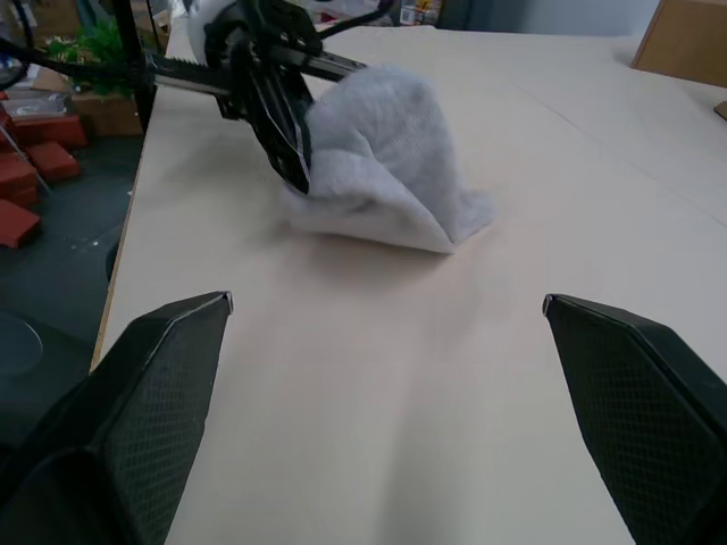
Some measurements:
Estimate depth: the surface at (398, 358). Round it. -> The camera is 20 cm from the surface at (398, 358).
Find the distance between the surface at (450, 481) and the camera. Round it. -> Maybe 15 cm.
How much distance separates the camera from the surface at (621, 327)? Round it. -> I'd say 7 cm.
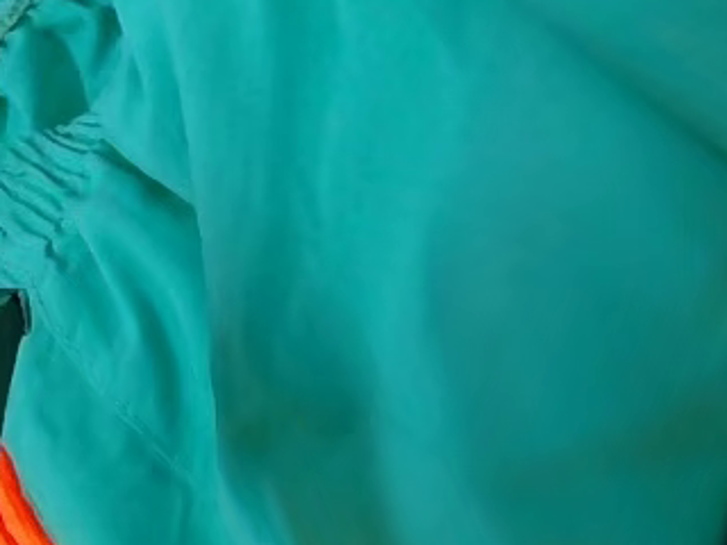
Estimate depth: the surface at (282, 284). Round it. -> The camera is 10 cm from the surface at (282, 284).
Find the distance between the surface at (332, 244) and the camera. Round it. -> Maybe 10 cm.
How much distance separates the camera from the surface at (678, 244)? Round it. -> I'd say 8 cm.
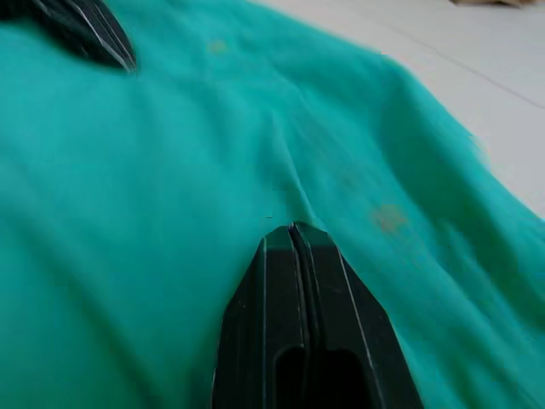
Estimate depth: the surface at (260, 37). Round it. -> The camera is 18 cm from the surface at (260, 37).
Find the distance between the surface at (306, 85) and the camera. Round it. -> Maybe 16 cm.
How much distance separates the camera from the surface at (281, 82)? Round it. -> I'd say 16 cm.
